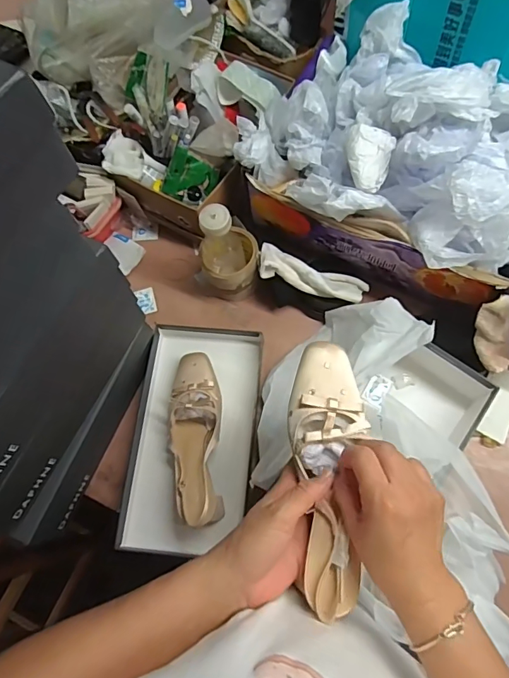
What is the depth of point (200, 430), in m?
0.579
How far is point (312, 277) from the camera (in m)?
0.655
